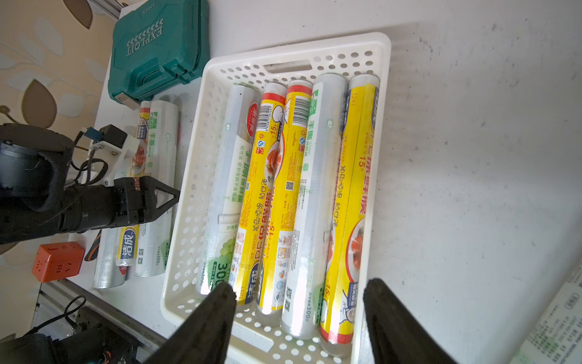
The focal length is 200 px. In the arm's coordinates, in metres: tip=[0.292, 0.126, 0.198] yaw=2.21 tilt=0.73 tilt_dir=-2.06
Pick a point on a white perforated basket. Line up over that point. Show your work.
White perforated basket: pixel (350, 56)
Where the gripper would land: (342, 250)
Gap right in the picture: about 0.021 m
Gap up in the picture: about 0.206 m
Picture right, in the arm's axes = (cos(yaw), sin(yaw)) = (cos(2.21), sin(2.21)) = (-0.597, 0.803)
Picture up, in the arm's axes = (-sin(yaw), cos(yaw)) = (-0.803, -0.597)
Move = gap right * picture right + gap up * picture up = 0.021 * (-0.597, 0.803) + 0.206 * (-0.803, -0.597) = (-0.178, -0.106) m
Goal = tip + move = (0.292, 0.126) + (-0.178, -0.106) = (0.114, 0.020) m
Distance to move = sqrt((-0.178)^2 + (-0.106)^2) = 0.207 m
Lined up to begin with (within 0.02 m)? 0.207 >= 0.02, so no
